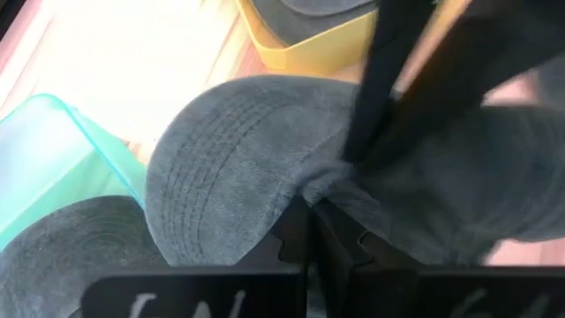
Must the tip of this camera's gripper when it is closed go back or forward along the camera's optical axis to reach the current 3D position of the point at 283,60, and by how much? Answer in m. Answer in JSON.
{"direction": "forward", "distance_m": 0.085}

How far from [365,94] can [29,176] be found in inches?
11.85

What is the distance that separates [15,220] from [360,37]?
1.044 feet

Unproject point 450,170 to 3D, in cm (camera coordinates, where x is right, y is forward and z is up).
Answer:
(6.3, 10.9, -0.3)

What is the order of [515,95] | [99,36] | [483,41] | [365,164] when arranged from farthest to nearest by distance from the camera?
[99,36]
[515,95]
[365,164]
[483,41]

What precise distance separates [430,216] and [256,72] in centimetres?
18.8

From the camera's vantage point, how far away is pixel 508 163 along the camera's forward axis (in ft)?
0.353

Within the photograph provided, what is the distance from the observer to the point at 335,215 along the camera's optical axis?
8.8cm

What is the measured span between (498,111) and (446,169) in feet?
0.092

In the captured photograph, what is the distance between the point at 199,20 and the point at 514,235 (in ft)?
0.923

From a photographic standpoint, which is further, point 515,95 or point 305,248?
point 515,95

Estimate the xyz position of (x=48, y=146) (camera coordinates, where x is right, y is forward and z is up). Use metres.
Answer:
(-0.212, 0.254, 0.014)

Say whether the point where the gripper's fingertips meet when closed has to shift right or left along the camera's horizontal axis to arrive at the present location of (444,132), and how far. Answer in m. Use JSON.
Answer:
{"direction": "right", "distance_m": 0.049}

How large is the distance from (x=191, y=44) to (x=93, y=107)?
106mm

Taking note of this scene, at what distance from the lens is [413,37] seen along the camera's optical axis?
68 mm

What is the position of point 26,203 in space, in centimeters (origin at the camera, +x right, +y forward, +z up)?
(-22.3, 24.4, -3.6)

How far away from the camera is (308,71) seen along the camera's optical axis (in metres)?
0.220

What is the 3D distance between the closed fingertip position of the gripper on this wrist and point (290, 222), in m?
0.029

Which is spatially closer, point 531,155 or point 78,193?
point 531,155

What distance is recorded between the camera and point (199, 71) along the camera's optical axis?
0.254m

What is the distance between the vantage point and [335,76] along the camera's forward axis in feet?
0.780

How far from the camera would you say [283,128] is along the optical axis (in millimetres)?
118

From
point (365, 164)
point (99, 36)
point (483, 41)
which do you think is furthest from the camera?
point (99, 36)

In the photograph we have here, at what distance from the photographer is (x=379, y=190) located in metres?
0.107

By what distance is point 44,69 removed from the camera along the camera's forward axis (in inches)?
10.76

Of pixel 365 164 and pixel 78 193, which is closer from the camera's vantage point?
pixel 365 164

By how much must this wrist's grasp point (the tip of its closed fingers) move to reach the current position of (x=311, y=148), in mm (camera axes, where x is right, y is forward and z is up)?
(0, 0, 24)
